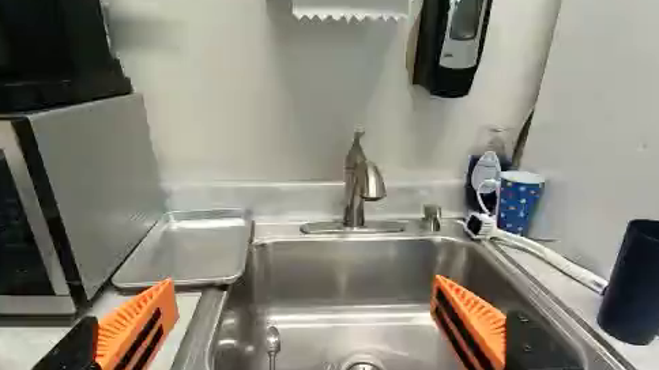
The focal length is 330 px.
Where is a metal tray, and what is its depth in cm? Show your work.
Pixel: (196, 246)
Edge pixels: (134, 250), (247, 247)
Size in the image = sqrt((247 - 134)^2 + (250 - 247)^2) = 113 px
Actual size ≈ 23.5 cm
Depth = focal length * actual size / size in the image = 330 * 23.5 / 113 = 68.6 cm
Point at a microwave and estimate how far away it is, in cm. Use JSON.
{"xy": [33, 202], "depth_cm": 41.8}
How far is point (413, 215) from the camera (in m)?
0.89
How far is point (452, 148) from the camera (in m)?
0.85
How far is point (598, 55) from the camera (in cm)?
58.7
